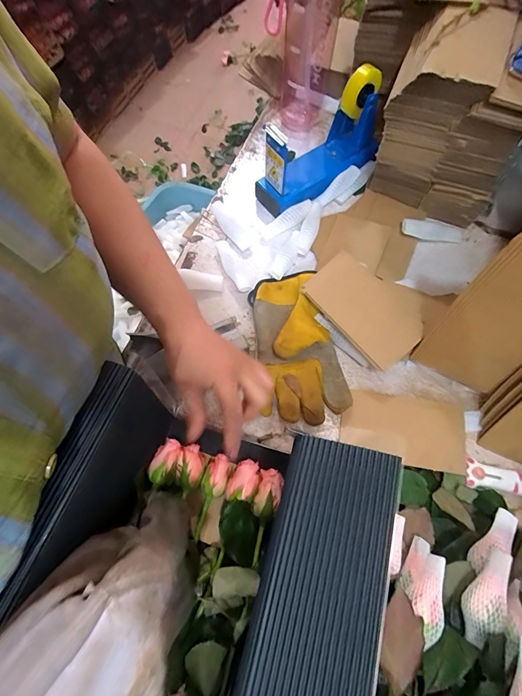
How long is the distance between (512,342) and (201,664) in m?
0.42

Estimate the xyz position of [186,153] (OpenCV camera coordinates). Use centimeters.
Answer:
(-39.2, -101.7, 177.0)

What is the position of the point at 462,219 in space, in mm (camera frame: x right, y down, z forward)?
(300, -192, 503)

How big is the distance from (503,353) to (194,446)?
34.4cm

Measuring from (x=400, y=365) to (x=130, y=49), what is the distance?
199.3 centimetres

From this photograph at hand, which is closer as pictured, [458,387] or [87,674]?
[87,674]

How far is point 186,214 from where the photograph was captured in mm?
1193

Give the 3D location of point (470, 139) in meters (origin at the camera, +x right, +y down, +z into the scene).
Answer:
(0.252, -0.252, 0.407)

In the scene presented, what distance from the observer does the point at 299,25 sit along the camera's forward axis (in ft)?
1.49

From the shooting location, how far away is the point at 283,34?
1.574 feet

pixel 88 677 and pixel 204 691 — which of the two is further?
pixel 204 691

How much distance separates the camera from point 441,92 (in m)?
0.37

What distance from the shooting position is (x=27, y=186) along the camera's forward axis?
0.524 ft

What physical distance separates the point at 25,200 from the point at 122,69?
200.2 cm

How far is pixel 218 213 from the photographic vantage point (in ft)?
1.66

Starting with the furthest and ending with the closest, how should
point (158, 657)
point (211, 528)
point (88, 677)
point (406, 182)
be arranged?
point (406, 182) > point (211, 528) > point (158, 657) > point (88, 677)

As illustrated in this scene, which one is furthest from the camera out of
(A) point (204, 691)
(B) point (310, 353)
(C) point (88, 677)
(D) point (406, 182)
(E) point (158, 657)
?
(D) point (406, 182)

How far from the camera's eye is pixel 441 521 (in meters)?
0.35

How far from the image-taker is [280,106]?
58.6 cm

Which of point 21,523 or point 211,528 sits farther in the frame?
point 211,528

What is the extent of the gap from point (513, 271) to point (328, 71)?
460mm

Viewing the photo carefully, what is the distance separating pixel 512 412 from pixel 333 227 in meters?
0.33

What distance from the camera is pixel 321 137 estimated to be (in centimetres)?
59.7
